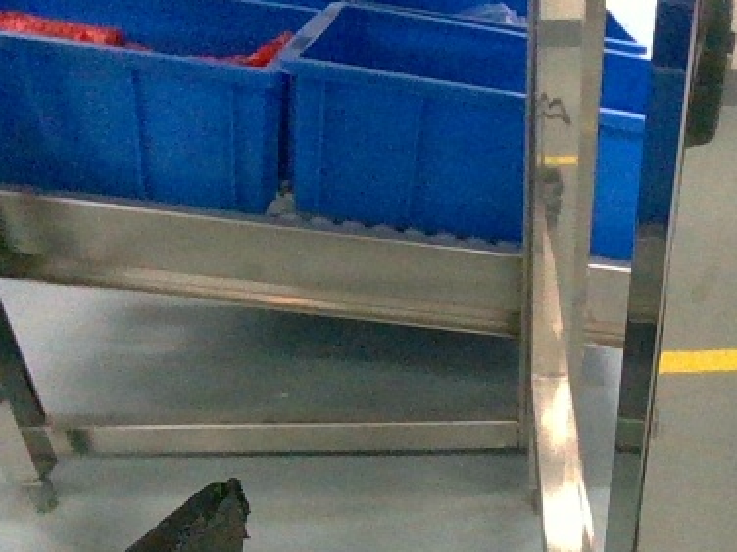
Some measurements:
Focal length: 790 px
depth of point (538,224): 71.1 cm
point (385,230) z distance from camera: 88.9 cm
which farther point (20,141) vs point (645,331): point (20,141)
